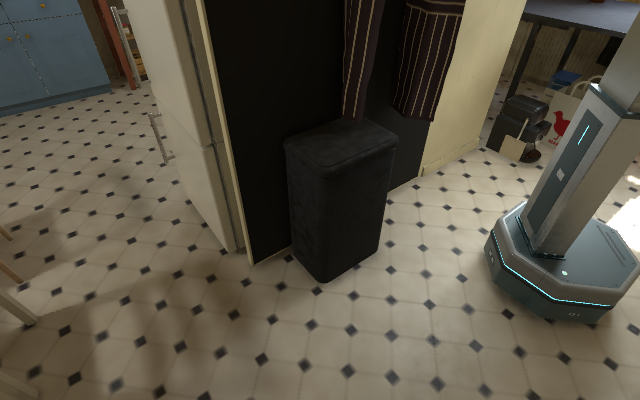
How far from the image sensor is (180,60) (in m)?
1.141

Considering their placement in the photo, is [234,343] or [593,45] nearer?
[234,343]

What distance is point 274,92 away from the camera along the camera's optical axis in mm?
1281

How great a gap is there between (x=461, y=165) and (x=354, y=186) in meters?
1.399

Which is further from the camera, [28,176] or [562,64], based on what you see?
[562,64]

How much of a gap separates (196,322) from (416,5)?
1638mm

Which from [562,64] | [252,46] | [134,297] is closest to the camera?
[252,46]

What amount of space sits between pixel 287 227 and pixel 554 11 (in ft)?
7.308

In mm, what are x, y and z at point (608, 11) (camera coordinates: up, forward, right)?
(1231, 2245, 1884)

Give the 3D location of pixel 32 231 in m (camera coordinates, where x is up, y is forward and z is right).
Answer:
(-0.179, 1.952, -1.633)

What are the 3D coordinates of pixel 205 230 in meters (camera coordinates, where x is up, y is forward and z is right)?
(-0.174, 1.965, -0.654)

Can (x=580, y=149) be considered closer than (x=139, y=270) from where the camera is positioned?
Yes

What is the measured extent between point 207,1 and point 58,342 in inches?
58.91

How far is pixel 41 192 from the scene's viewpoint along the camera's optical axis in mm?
2212

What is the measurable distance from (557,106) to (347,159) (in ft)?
6.887

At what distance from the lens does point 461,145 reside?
2.497 m

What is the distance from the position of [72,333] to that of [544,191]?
212.1cm

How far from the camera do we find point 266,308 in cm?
159.2

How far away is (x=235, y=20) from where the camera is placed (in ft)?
3.470

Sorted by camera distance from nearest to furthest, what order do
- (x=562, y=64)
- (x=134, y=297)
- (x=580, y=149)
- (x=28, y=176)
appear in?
(x=580, y=149) → (x=134, y=297) → (x=28, y=176) → (x=562, y=64)

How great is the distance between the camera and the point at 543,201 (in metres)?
1.459

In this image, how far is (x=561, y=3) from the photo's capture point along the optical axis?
7.924ft

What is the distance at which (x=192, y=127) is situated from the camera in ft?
4.380
